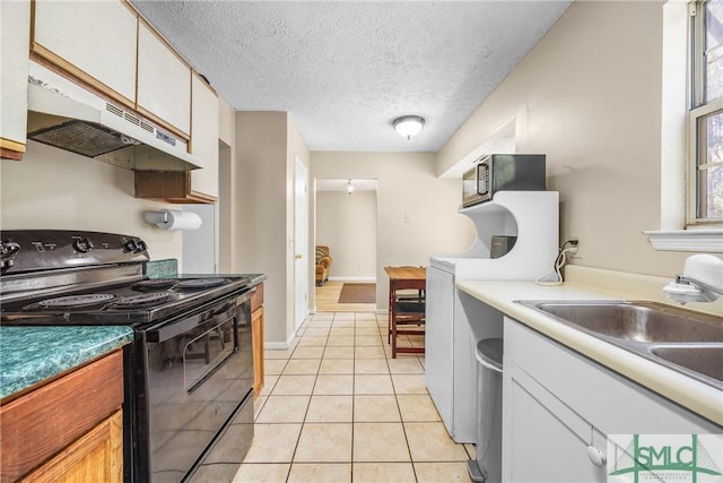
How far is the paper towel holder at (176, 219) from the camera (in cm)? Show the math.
Edge pixels: (143, 219), (202, 220)
True size ~ 35.7 cm
Size in the image = sqrt((202 - 143)**2 + (220 - 219)**2) = 59 px
Focal length ~ 300 px
Depth = focal length * true size / size in the image = 300 * 35.7 / 59 = 181.5 cm
